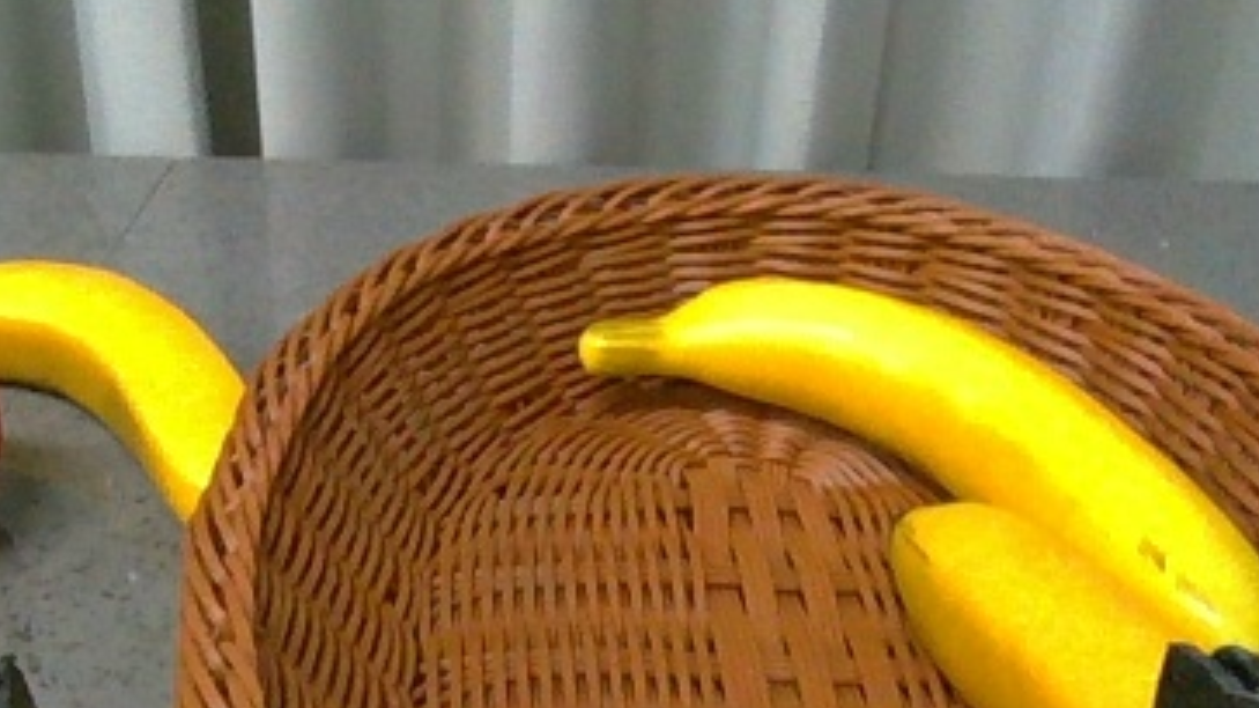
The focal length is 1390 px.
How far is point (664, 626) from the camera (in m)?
0.327
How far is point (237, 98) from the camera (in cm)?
64.1
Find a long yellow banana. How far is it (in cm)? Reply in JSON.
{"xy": [84, 334], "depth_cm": 41.2}
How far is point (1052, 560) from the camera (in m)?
0.292
